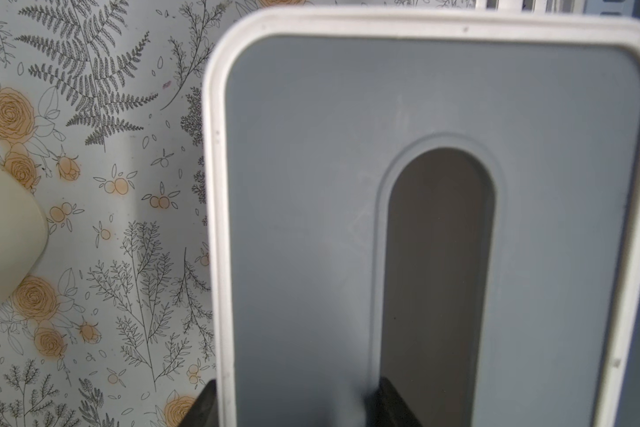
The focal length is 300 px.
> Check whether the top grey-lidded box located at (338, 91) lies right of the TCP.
yes
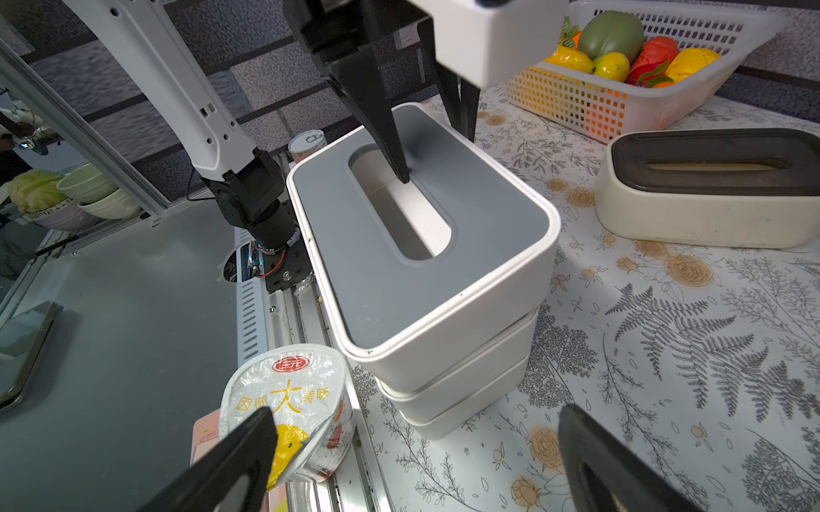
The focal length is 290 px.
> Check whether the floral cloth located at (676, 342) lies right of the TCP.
yes
